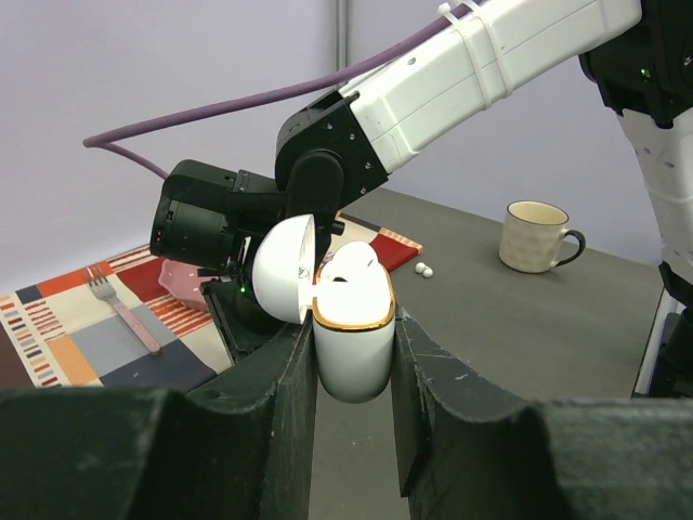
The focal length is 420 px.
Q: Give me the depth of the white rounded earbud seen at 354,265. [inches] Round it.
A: The camera is 5 in from the white rounded earbud seen at 354,265.
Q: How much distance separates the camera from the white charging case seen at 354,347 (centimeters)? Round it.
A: Close to 10 cm.
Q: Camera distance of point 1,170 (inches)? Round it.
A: It's roughly 22 in from the lens.
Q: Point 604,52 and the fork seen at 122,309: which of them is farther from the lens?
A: Probably the fork seen at 122,309.
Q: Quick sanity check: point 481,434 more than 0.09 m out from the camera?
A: no
